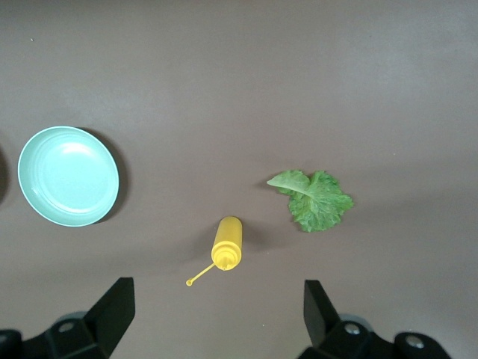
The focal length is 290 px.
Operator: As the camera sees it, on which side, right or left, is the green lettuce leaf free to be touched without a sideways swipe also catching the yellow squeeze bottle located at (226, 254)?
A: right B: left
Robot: A
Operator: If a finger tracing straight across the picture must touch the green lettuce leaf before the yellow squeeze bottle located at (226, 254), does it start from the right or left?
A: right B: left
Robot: A
